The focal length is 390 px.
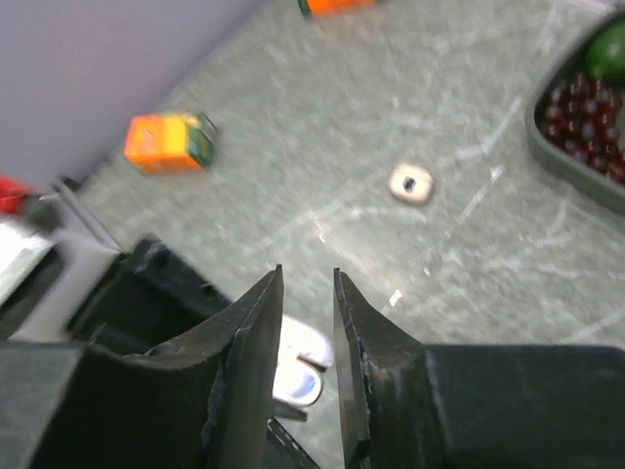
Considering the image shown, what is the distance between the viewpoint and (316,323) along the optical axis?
1.589 ft

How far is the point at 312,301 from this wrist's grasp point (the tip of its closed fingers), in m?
0.353

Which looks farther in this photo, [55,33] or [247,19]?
[247,19]

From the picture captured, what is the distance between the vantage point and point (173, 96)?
67.5cm

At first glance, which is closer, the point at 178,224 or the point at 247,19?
the point at 178,224

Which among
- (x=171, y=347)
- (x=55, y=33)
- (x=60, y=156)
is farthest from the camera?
(x=60, y=156)

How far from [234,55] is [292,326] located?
23.74 inches

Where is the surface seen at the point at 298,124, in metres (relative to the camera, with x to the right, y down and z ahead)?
(-0.033, -0.166, 0.591)

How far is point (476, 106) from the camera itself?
538 millimetres

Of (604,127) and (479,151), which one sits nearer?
(604,127)

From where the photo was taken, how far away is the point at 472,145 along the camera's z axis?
0.520 metres

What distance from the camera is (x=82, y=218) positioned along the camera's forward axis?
2.018 feet

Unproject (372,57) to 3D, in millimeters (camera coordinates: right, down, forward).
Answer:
(84, -277, 604)

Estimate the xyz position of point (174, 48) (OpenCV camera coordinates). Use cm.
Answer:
(-24.8, -31.3, 64.9)

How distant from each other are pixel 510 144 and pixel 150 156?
20.11 inches

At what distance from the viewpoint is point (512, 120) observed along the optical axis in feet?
1.708

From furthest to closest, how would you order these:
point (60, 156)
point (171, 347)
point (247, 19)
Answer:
point (247, 19) → point (60, 156) → point (171, 347)

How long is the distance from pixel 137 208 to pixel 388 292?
407mm

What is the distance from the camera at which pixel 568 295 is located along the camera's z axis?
43.6 centimetres

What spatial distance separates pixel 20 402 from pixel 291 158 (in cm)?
55.6

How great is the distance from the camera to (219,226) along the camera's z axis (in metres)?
0.560

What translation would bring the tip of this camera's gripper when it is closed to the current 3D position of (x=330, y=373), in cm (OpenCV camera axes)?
(1.8, 15.1, 31.1)

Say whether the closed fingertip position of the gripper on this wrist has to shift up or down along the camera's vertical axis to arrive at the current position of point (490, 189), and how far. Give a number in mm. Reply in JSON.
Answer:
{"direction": "up", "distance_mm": 74}

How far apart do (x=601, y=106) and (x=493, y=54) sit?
176 mm

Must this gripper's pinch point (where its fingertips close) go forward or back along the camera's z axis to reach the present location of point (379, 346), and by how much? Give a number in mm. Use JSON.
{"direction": "back", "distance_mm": 72}

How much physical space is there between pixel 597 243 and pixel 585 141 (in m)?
0.121

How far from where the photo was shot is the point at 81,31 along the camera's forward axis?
532 millimetres
